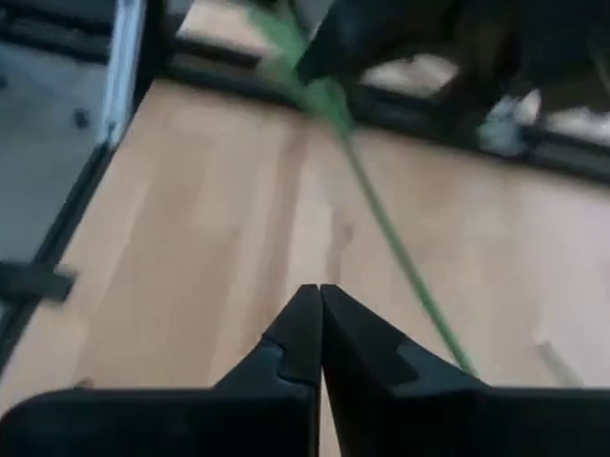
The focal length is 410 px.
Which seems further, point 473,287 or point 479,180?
point 479,180

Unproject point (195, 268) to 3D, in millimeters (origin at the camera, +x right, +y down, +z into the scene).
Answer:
(-91, 33, 334)

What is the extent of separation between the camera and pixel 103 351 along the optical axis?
281 millimetres

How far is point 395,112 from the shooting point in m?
0.48

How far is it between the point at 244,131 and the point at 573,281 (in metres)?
0.37

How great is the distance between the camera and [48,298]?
28.9cm

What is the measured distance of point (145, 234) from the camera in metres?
0.34

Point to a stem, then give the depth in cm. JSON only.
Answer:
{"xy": [398, 259], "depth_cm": 39.2}

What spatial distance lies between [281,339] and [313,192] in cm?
34.3

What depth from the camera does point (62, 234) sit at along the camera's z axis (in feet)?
1.05

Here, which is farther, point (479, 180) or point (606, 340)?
point (479, 180)

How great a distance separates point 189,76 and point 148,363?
1.037 feet

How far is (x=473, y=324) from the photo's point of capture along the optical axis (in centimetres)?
37.3

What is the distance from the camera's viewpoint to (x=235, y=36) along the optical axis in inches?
19.56

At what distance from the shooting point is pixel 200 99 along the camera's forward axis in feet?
1.46

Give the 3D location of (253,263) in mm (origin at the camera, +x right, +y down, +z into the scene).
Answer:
(-45, 30, 350)

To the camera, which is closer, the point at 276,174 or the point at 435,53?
the point at 435,53

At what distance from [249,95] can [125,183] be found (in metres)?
0.18
